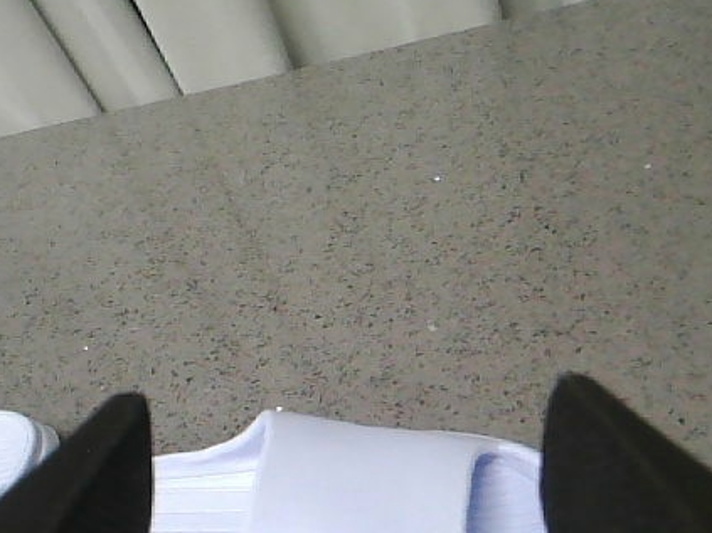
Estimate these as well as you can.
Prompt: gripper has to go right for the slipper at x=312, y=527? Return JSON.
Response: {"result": false}

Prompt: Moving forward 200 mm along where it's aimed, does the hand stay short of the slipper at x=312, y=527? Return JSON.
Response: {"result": false}

